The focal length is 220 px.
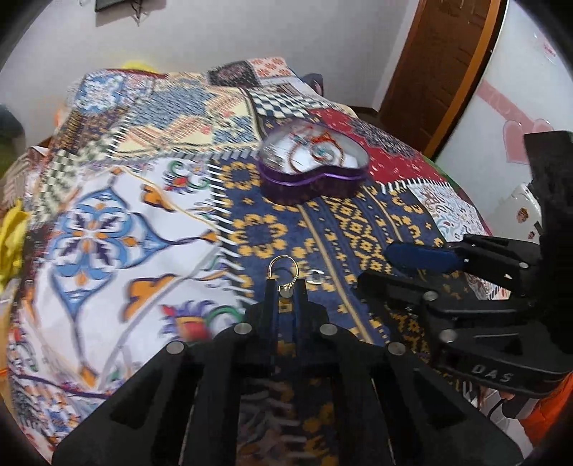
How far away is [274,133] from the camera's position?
0.659 ft

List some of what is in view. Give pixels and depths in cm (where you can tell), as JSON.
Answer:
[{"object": "small silver ring", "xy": [316, 275]}, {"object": "gold ring", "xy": [284, 267]}, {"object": "bed", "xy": [107, 232], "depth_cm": 11.1}, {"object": "open heart-shaped box", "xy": [312, 169]}]

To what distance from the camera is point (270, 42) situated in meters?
1.01

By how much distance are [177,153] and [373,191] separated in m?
0.20

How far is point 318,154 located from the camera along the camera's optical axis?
0.654ft

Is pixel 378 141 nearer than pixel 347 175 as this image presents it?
No

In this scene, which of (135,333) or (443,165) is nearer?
(135,333)

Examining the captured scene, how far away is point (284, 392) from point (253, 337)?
0.132 ft

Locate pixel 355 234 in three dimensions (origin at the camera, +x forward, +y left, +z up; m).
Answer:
(0.168, -0.053, -0.003)

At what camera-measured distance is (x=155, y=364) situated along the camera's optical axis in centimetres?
5.4

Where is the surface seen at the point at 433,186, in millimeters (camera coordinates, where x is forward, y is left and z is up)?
(225, -181, 55)

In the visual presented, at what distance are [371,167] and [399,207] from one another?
0.06 meters

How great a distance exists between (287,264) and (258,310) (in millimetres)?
59

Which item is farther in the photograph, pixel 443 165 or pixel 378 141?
pixel 443 165

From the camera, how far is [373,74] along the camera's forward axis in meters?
1.51

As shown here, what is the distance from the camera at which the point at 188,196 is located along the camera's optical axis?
169 millimetres

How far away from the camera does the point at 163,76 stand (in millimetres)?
479

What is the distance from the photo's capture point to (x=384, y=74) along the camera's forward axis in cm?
154.6
